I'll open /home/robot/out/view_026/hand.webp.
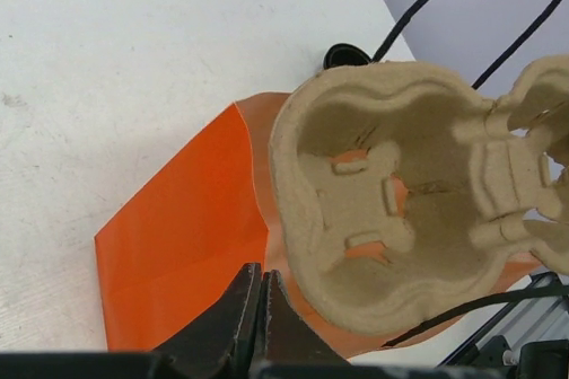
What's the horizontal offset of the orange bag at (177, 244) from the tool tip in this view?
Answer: The left-right offset of the orange bag at (177, 244) with respect to the end effector is 5.2 cm to the left.
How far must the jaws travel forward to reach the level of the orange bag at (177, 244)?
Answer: Depth-wise, along the approach, the orange bag at (177, 244) lies in front of the fingers by 6.8 cm.
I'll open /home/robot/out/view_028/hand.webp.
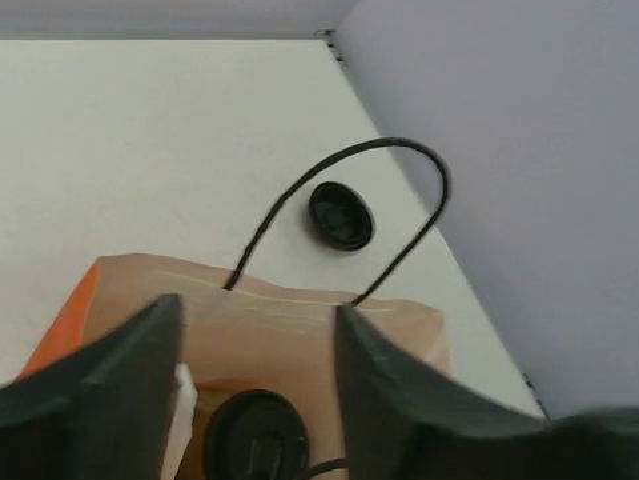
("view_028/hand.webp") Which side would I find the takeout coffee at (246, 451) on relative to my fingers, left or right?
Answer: Horizontally, the takeout coffee at (246, 451) is offset from the gripper to the left.
